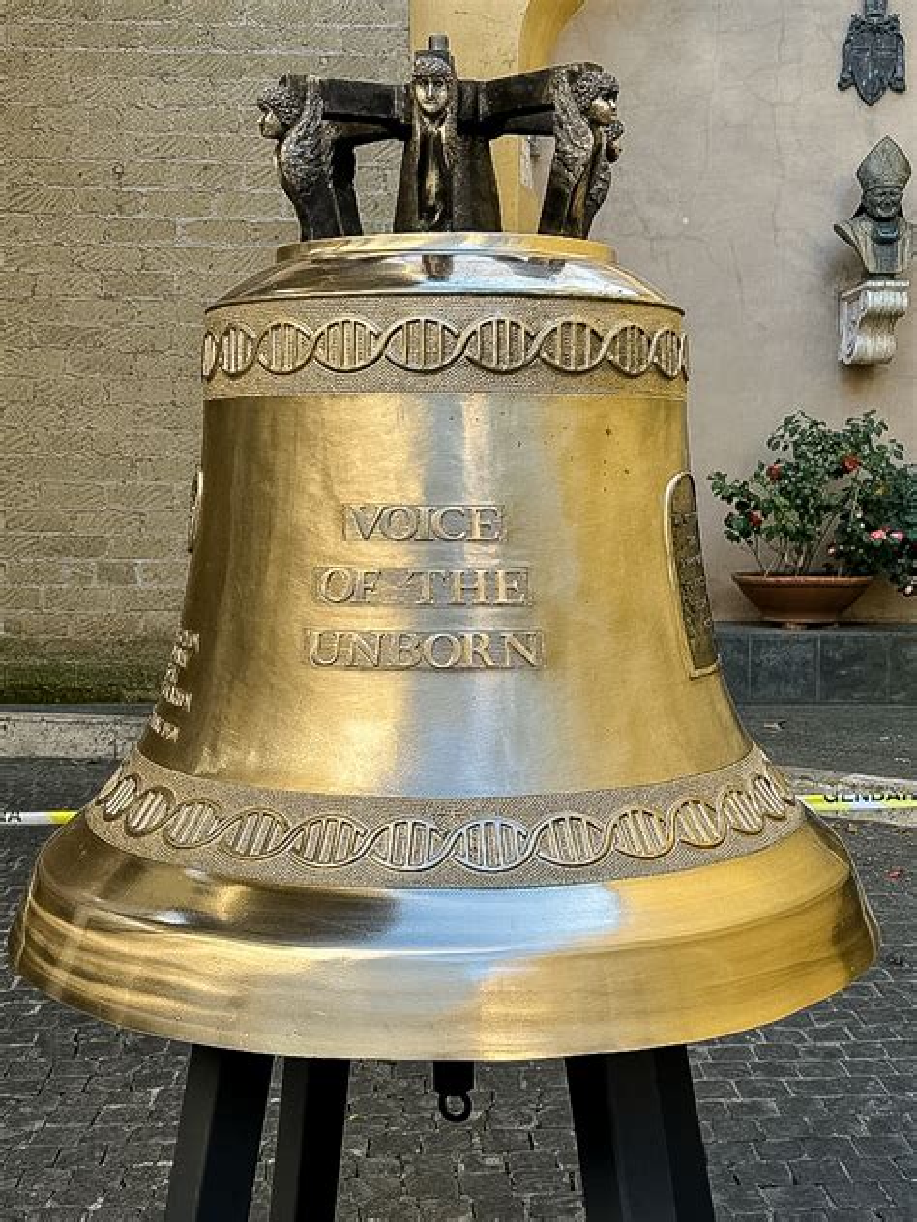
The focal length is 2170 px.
Operator: If I drew a straight line from the large brass bell at <445, 646> to the bell lip at <451, 975>, how long would it be (m)? Answer in JSON.
Robot: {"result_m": 0.45}
Operator: the camera and the bell lip at <451, 975> more than 5 m apart? Answer in JSON.
Robot: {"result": false}
Operator: quick q: the large brass bell at <445, 646> under 2 m from the cam? Answer in JSON.
Robot: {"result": false}
Operator: Estimate how far the point at <178, 836> lies from the point at <503, 954> in the physical scene. In m, please. Answer in JSON.
Robot: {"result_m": 0.47}
Operator: Depth to the point at <178, 836>, please. In m, please. Answer in JSON.
Robot: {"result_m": 2.75}
